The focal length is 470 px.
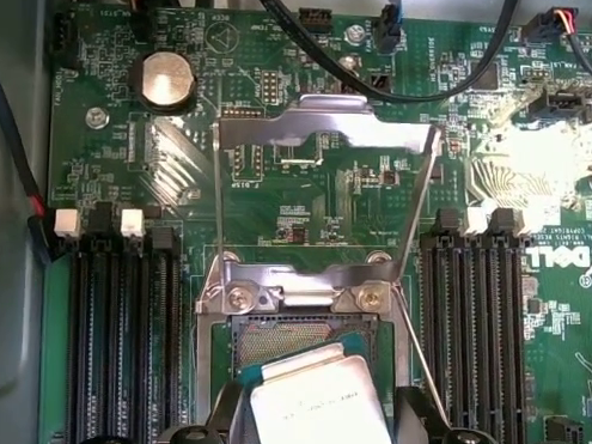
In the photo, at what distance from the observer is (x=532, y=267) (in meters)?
0.181

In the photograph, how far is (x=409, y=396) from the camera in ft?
0.425

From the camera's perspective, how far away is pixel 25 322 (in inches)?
5.90

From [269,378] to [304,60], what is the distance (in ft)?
0.383

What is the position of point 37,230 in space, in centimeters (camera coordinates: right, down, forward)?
(-8.3, 0.3, 14.8)

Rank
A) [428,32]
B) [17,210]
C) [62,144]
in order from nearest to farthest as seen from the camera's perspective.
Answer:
[17,210] → [62,144] → [428,32]

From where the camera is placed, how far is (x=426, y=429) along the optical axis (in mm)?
110

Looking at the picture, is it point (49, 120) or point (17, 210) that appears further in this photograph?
point (49, 120)

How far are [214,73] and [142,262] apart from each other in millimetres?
74

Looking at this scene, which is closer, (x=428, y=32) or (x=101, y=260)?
(x=101, y=260)

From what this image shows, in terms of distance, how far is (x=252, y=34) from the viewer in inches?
7.14

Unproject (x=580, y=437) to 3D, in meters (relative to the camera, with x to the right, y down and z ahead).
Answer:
(0.102, 0.077, 0.164)

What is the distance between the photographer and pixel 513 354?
17.1 centimetres

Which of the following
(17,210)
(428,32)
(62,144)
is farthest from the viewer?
(428,32)

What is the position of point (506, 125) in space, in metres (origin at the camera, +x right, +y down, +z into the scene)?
(0.082, -0.038, 0.187)

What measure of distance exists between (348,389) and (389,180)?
78 millimetres

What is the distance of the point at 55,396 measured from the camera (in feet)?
0.503

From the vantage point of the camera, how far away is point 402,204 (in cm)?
17.8

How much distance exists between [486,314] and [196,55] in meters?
0.143

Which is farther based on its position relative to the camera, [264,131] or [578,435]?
[578,435]

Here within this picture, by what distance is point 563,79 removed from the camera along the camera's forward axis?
0.634 feet

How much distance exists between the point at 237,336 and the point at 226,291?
0.055 feet

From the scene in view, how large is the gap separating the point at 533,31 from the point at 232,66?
0.383ft
